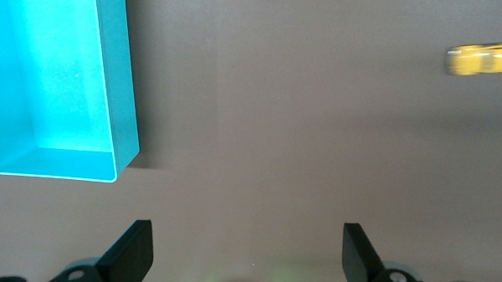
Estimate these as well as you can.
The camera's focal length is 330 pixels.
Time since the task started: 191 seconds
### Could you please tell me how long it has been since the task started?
191 seconds

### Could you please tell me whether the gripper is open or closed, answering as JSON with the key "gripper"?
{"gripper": "open"}

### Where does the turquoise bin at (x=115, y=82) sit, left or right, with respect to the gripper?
left

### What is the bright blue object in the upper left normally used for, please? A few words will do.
Holding or storing things

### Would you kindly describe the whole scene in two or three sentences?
The view looks down on a plain, greyish-brown surface, with two black gripper fingers set apart along the bottom edge. A bright blue, open-topped container is partly visible in the upper left. A small yellow object that looks like a toy car is cut off by the right edge.

